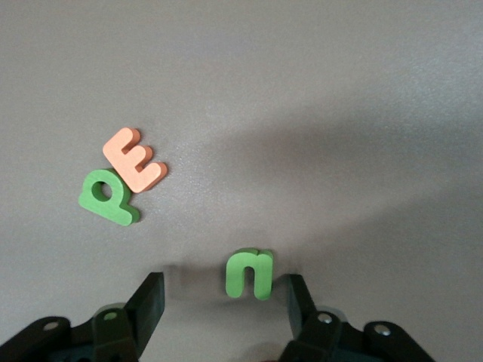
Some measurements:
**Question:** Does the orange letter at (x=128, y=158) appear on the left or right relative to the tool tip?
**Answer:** left

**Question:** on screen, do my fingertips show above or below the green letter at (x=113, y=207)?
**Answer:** below

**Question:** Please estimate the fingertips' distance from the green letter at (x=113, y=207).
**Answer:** 7.8 cm

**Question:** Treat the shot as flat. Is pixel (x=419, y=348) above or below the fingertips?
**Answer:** below

